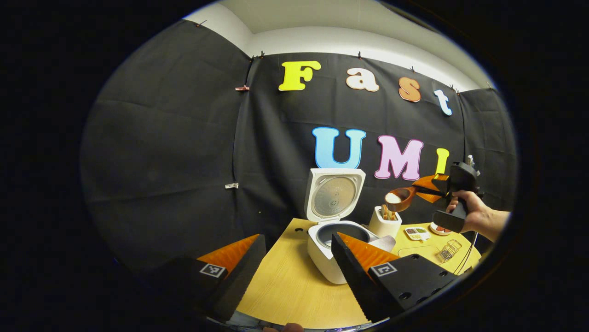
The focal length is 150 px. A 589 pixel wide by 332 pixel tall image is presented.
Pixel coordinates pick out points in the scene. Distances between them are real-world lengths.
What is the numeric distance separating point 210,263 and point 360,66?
1.241 m

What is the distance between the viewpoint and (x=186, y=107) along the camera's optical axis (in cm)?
50.5

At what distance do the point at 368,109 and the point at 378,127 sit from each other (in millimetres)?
140

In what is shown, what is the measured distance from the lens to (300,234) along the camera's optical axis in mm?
710

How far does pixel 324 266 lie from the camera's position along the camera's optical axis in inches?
14.57

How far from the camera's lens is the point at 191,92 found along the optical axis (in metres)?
0.507

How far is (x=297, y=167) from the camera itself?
0.896m

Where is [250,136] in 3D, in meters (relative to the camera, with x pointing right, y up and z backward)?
(-0.294, 0.238, -0.920)

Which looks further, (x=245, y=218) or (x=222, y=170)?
(x=245, y=218)

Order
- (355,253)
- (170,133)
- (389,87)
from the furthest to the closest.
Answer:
1. (389,87)
2. (170,133)
3. (355,253)

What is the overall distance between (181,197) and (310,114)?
0.882m

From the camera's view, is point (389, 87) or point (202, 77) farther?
point (389, 87)

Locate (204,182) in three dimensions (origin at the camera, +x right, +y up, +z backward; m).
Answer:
(-0.479, -0.086, -0.677)

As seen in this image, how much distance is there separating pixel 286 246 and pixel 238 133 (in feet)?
2.648

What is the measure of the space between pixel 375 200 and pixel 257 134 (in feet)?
2.965

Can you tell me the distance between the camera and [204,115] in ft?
2.061

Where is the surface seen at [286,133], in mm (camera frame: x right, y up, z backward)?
(-54, 250, -887)

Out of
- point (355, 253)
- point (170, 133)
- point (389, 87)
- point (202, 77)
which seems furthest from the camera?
point (389, 87)

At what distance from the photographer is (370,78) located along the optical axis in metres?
0.734

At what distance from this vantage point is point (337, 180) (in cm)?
52.1

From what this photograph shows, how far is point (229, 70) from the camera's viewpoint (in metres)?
0.707

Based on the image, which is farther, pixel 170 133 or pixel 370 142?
pixel 370 142

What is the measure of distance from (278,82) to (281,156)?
58.9 centimetres
